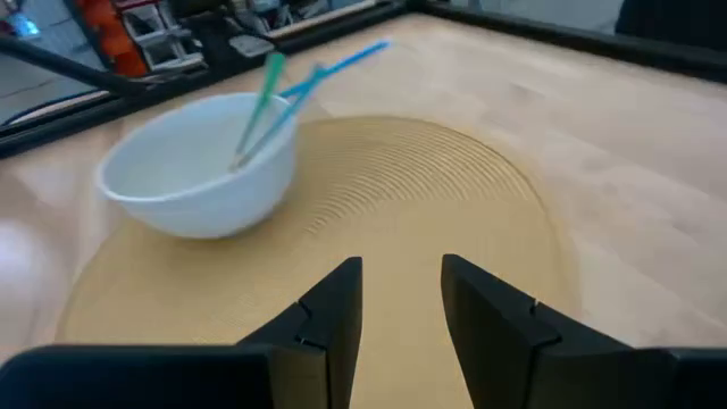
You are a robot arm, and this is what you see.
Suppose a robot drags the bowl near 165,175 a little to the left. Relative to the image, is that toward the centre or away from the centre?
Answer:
away from the centre
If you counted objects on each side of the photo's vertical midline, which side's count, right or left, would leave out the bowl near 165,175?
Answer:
right
